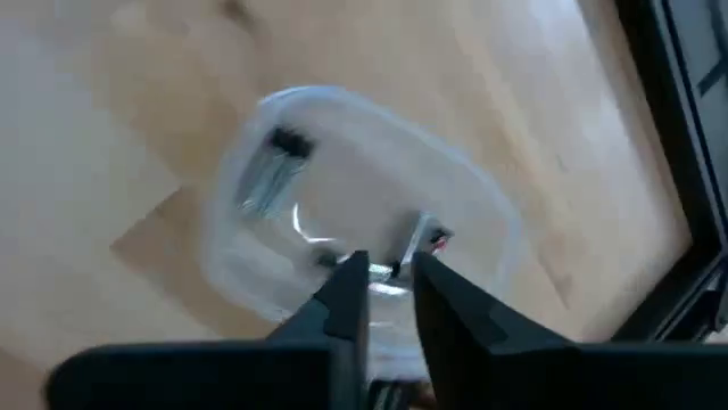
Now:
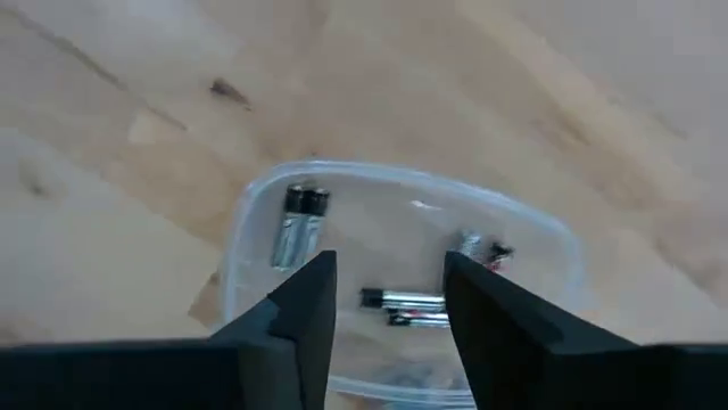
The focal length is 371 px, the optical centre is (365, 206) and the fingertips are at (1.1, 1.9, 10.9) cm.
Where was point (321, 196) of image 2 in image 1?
[307, 145]
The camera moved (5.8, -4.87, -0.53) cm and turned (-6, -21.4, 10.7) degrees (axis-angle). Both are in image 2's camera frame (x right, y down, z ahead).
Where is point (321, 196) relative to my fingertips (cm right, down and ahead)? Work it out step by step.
In image 1: (307, 145)
Lens distortion: small
Corrected for the turn = (307, 145) rotated by (6, 21.4, -10.7) degrees = (432, 103)
Parallax in x = 432 - 321 = 111 px
Pixels from centre = 432 - 365 = 67 px
Depth = (focal length · move right - pixels from centre · move ahead) / parallax = (371 · 5.8 - 67 · (-0.53)) / 111 = (2151.8 - (-35.51)) / 111 = 2187.31 / 111 = 19.7 cm
Right of the camera = (x - centre x) · depth / focal length = (321 - 365) · 19.7 / 371 = -2.3 cm
Down from the camera = (y - centre y) · depth / focal length = (196 - 206) · 19.7 / 371 = -0.5 cm
From the fingertips = (right, down, depth) - fingertips = (-2.3, -0.5, 19.7) - (1.1, 1.9, 10.9) = (-3.4, -2.4, 8.8) cm
Between the fingers? no
